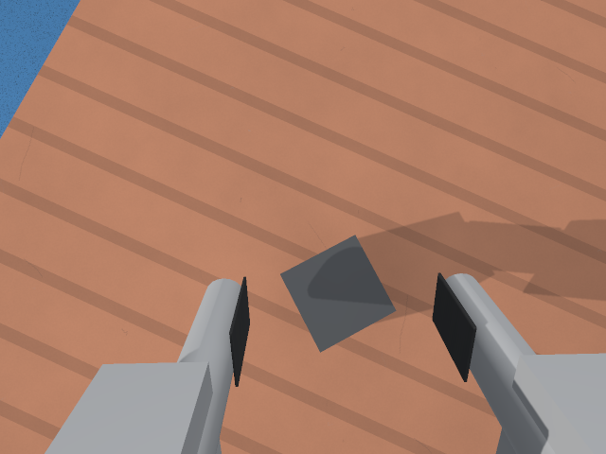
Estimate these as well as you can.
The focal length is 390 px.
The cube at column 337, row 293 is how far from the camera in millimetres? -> 160 mm
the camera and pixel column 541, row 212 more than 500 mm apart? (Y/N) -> N
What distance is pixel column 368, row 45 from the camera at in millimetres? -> 212 mm
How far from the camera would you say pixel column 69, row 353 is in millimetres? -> 188 mm
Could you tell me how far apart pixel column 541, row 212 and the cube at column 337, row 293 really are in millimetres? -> 122 mm
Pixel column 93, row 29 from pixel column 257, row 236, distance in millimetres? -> 140 mm
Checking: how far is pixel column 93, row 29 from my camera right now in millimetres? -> 208 mm
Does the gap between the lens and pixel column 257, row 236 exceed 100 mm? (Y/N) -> Y
